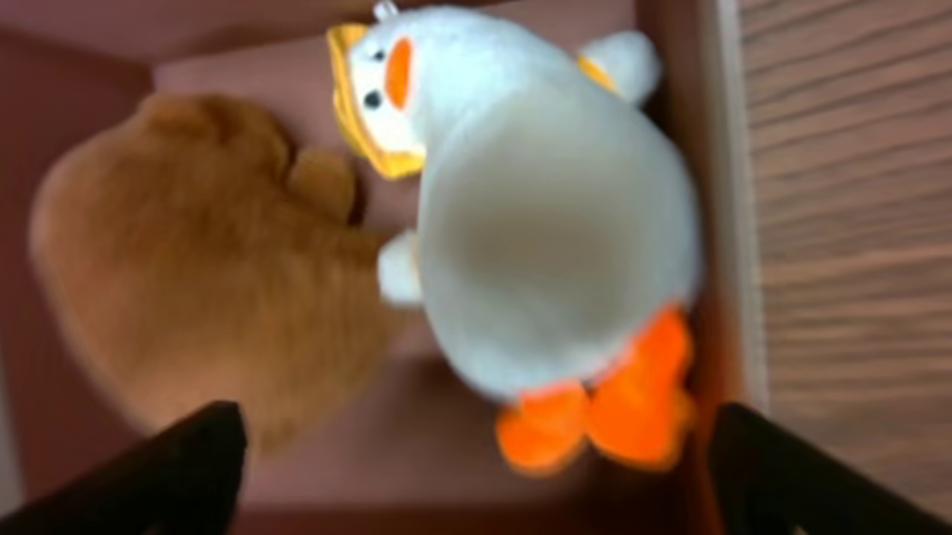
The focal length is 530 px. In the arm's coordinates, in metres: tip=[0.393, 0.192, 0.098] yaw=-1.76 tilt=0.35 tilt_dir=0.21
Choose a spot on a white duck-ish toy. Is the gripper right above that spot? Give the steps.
White duck-ish toy: pixel (547, 264)
Where the gripper would land: (489, 362)
Gap right in the picture ~ 0.013 m
Gap up in the picture ~ 0.026 m
Picture right, in the arm's axes = (cos(yaw), sin(yaw)) = (cos(-1.76), sin(-1.76)) = (-0.188, -0.982)
Picture up, in the arm's axes = (-sin(yaw), cos(yaw)) = (0.982, -0.188)
Move = gap right * picture right + gap up * picture up = 0.013 * (-0.188, -0.982) + 0.026 * (0.982, -0.188) = (0.023, -0.018) m
New position = tip + move = (0.393, 0.192) + (0.023, -0.018) = (0.416, 0.174) m
Distance to move = sqrt(0.023**2 + (-0.018)**2) = 0.029 m
Lined up (within 0.02 m)? 0.029 >= 0.02, so no
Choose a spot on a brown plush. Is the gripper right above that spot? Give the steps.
Brown plush: pixel (205, 264)
Where the gripper would land: (489, 362)
Gap right in the picture ~ -0.069 m
Gap up in the picture ~ 0.024 m
Picture right, in the arm's axes = (cos(yaw), sin(yaw)) = (cos(-1.76), sin(-1.76)) = (-0.188, -0.982)
Picture up, in the arm's axes = (-sin(yaw), cos(yaw)) = (0.982, -0.188)
Move = gap right * picture right + gap up * picture up = -0.069 * (-0.188, -0.982) + 0.024 * (0.982, -0.188) = (0.037, 0.063) m
New position = tip + move = (0.393, 0.192) + (0.037, 0.063) = (0.430, 0.255) m
Distance to move = sqrt(0.037**2 + 0.063**2) = 0.073 m
Lined up (within 0.02 m)? 0.073 >= 0.02, so no
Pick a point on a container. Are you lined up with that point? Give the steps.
Container: pixel (97, 25)
Where the gripper would land: (489, 362)
Gap right in the picture ~ -0.118 m
Gap up in the picture ~ 0.089 m
Picture right, in the arm's axes = (cos(yaw), sin(yaw)) = (cos(-1.76), sin(-1.76)) = (-0.188, -0.982)
Picture up, in the arm's axes = (-sin(yaw), cos(yaw)) = (0.982, -0.188)
Move = gap right * picture right + gap up * picture up = -0.118 * (-0.188, -0.982) + 0.089 * (0.982, -0.188) = (0.110, 0.099) m
New position = tip + move = (0.393, 0.192) + (0.110, 0.099) = (0.503, 0.291) m
Distance to move = sqrt(0.110**2 + 0.099**2) = 0.148 m
Lined up (within 0.02 m)? 0.148 >= 0.02, so no
